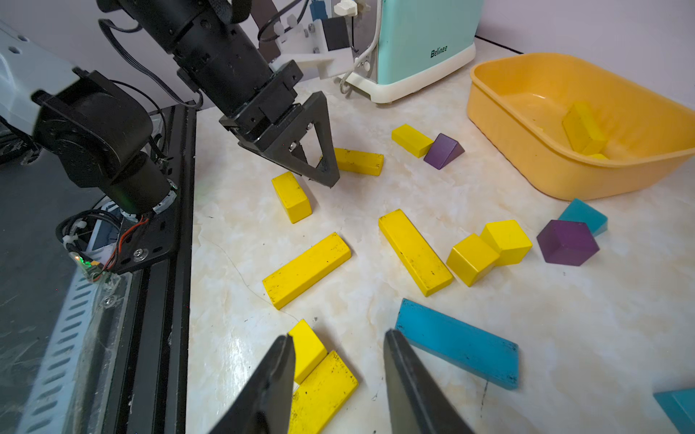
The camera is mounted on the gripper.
If the robot picked up the yellow bar at column 428, row 270, which horizontal direction would it need to carry it to reach the small block at column 293, row 279?
a. left b. right
-> a
The yellow cube at column 503, row 235 is the target. Which way does the small block at column 293, row 279 have to move in the image to reach it, right or left?
a. left b. right
-> b
